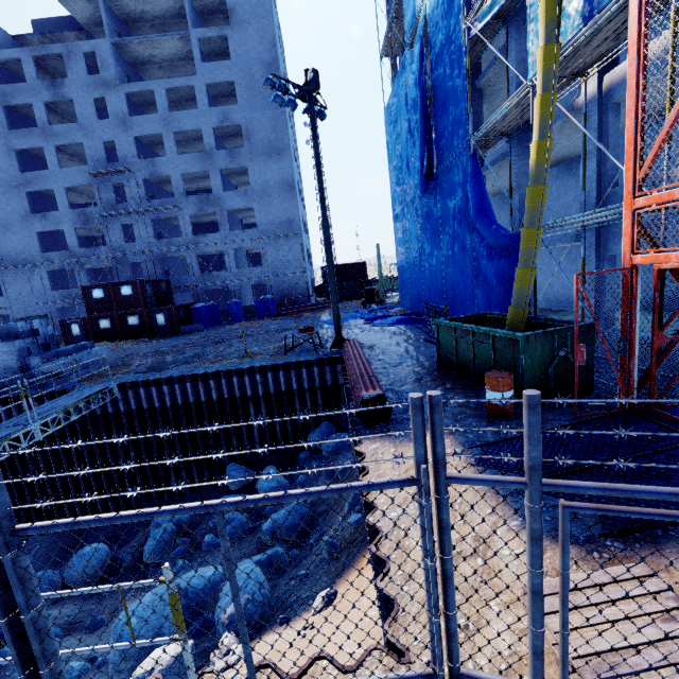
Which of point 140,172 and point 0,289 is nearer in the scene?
point 140,172

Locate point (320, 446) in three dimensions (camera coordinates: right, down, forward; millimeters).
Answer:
(-771, 4429, 14102)

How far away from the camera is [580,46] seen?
812cm

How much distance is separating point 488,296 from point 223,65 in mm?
36811

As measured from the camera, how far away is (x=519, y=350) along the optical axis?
7312 mm

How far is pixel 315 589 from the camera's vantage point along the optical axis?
5.94 meters

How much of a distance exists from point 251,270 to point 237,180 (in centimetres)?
1263

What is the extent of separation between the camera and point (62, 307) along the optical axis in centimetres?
3834

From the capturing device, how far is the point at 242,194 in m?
35.7

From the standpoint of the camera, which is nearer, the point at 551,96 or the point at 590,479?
the point at 590,479

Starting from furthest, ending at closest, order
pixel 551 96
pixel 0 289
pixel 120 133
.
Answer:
1. pixel 0 289
2. pixel 120 133
3. pixel 551 96

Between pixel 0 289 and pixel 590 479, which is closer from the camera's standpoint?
pixel 590 479

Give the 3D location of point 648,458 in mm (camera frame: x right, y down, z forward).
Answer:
(4462, 1722, 4898)

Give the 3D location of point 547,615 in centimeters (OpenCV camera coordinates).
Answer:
(173, 229, 281)

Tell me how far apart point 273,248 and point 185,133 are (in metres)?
15.2

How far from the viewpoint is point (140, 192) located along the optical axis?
35.3m

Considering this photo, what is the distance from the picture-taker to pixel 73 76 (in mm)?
33219

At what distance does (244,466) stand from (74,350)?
34.5 ft

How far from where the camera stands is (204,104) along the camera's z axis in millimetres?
34062

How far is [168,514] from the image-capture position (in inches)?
61.0

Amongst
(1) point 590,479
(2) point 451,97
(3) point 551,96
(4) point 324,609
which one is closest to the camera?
(1) point 590,479

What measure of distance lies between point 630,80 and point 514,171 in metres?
9.09

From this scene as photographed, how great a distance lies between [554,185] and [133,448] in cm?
2394
